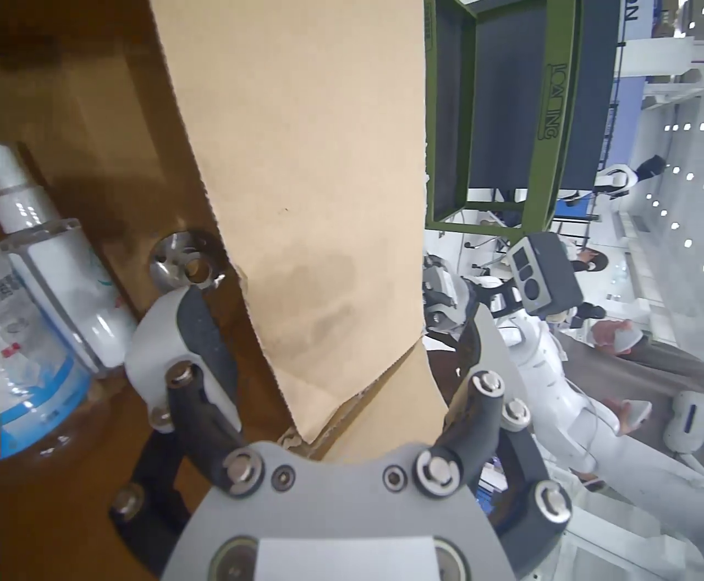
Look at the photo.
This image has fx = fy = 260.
> What's the depth of point (521, 143) in this frame in cm?
91.2 cm
> Point (521, 143) from point (459, 154), distance in cm?
21.2 cm
> Please report the distance between the lens and point (269, 88). Answer in cm.
8.5 cm
> What's the distance to point (176, 429) from the camera position in cm?
6.5 cm
